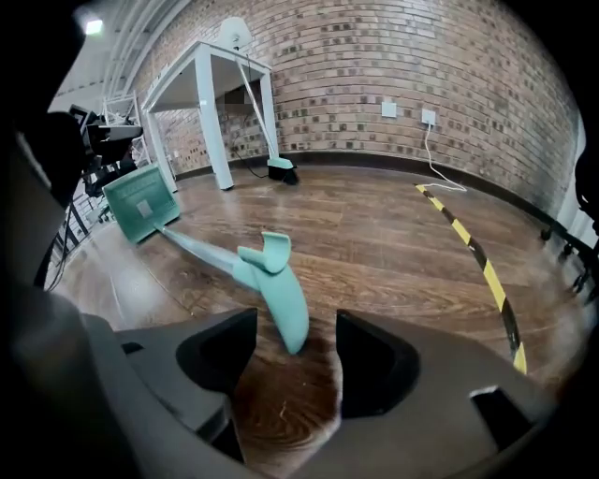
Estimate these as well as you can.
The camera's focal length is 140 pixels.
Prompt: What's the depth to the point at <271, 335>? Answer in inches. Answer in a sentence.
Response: The point at <271, 335> has a depth from the camera of 5.1 in.

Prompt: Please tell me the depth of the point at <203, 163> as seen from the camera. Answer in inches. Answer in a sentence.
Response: The point at <203, 163> lies at roughly 50.1 in from the camera.

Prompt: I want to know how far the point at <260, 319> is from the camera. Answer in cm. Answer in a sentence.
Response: The point at <260, 319> sits 14.5 cm from the camera.

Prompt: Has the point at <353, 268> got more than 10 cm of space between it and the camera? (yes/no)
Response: yes

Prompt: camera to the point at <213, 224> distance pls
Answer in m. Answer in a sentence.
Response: From where the picture was taken, the point at <213, 224> is about 0.345 m away.

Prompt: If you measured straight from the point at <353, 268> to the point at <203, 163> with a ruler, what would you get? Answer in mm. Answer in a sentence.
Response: Between the point at <353, 268> and the point at <203, 163>, the distance is 1785 mm.

